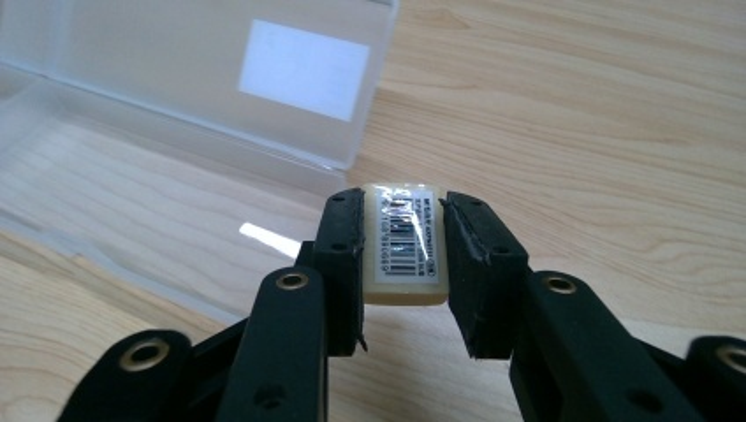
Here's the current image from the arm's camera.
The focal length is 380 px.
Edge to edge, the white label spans 3 centimetres.
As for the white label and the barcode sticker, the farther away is the white label.
